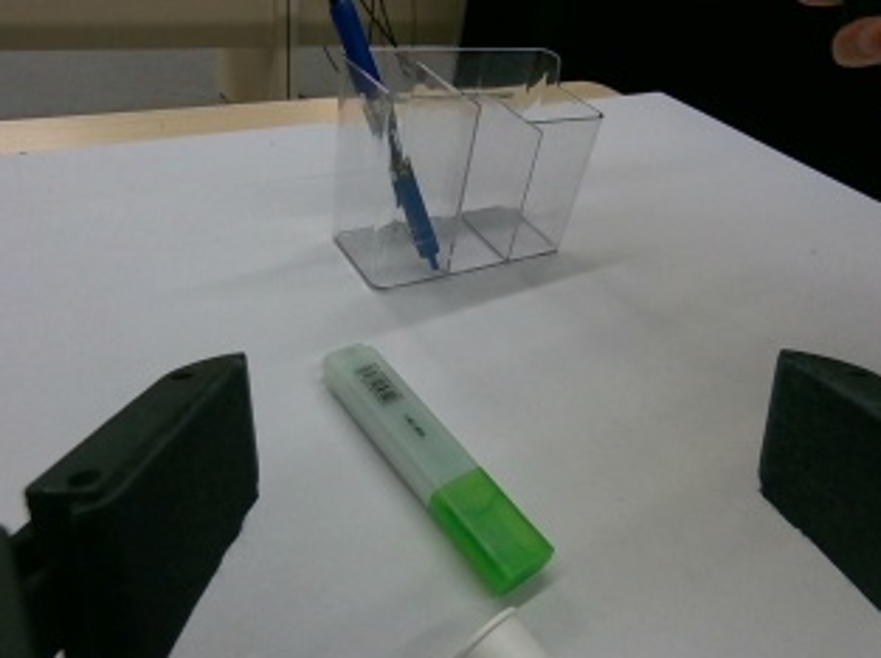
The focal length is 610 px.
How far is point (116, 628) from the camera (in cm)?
6.1
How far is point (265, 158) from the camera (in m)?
0.406
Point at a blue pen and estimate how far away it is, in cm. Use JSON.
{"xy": [409, 201], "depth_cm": 28.8}
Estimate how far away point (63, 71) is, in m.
2.030
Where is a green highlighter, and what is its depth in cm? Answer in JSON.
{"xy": [499, 541], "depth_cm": 20.1}
